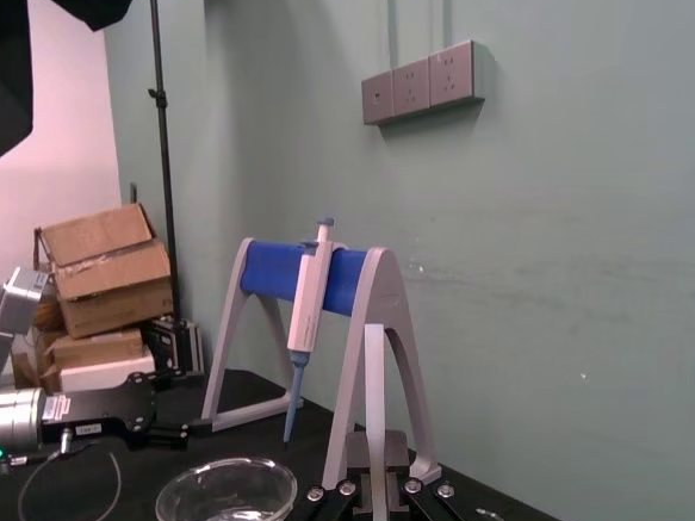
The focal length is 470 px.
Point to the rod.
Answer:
(373, 390)

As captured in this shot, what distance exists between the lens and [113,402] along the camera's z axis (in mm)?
445

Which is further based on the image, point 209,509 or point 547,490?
point 547,490

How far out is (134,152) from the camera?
2233 millimetres

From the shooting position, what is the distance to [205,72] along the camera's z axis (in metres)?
1.529

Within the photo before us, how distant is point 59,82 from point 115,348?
4.749 ft

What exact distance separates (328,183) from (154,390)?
71.4 centimetres

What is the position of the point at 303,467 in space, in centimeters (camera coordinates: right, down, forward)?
(-5.3, 25.1, 55.8)

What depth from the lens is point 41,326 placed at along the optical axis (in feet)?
6.471

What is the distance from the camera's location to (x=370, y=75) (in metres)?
0.963

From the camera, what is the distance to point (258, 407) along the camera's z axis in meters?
0.712

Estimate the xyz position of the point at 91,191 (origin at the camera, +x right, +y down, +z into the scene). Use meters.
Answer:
(-1.318, -0.355, 2.411)

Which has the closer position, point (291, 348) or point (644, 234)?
point (291, 348)

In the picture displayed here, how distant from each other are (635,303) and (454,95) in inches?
16.41

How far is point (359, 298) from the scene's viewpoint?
45.8cm

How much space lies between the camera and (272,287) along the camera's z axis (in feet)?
1.984

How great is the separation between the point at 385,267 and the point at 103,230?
1604 mm

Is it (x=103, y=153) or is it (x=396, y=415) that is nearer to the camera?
(x=396, y=415)
